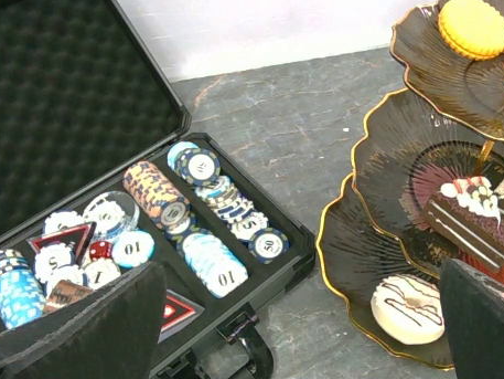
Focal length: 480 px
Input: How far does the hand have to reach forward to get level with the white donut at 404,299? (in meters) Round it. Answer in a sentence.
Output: The along-axis distance from the fingertips to the white donut at 404,299 works out to 0.13 meters.
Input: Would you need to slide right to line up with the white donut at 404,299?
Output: Yes
